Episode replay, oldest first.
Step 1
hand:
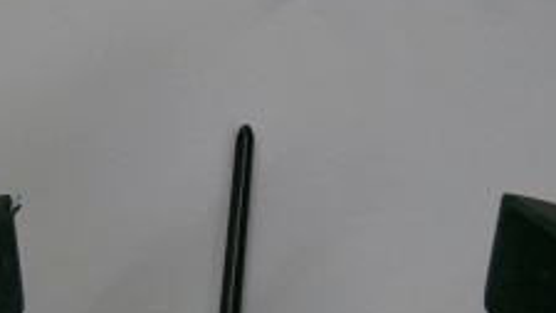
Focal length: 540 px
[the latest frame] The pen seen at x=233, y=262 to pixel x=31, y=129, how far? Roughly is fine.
4 inches

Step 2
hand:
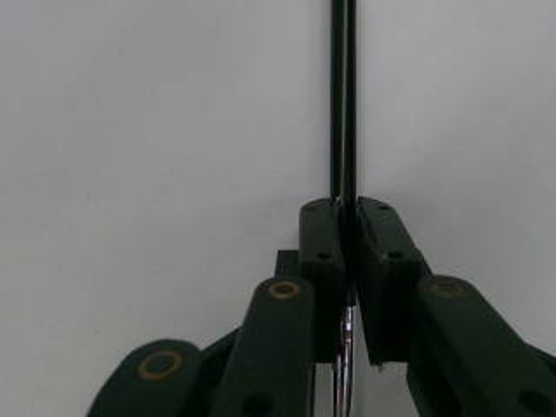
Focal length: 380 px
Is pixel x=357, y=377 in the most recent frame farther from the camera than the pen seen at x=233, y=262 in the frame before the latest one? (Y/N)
N

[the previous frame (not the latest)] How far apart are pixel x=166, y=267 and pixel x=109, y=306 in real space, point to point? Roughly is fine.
1 inch

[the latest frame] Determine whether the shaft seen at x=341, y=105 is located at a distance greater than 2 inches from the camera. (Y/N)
Y

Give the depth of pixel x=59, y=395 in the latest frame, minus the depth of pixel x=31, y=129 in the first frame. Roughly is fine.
-4 inches

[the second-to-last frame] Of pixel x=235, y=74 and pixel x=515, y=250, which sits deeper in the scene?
pixel x=235, y=74

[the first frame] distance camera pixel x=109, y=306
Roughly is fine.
7 inches

